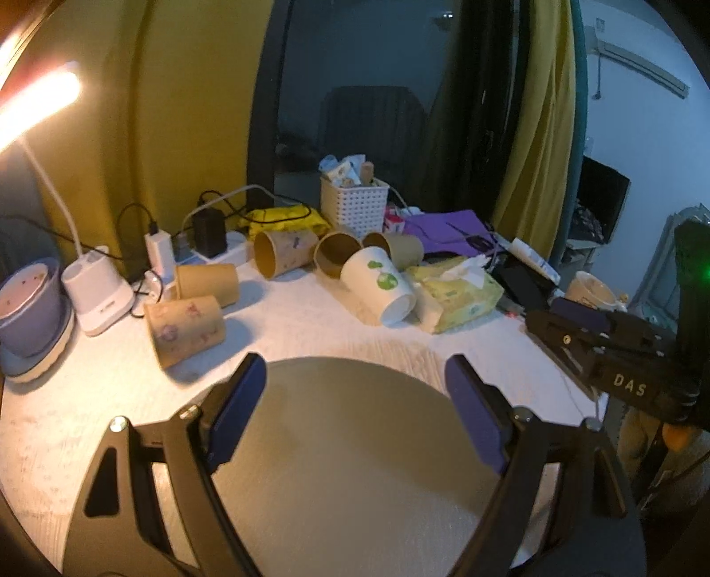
1. To touch the brown cup near column 186, row 327 and then the white paper cup near column 371, row 275, should the gripper travel to the right or left?
(A) right (B) left
A
2. In the camera's image, would moving the brown cup near column 186, row 327 straight to the left head it toward the white paper cup near column 371, row 275?
(A) yes (B) no
B
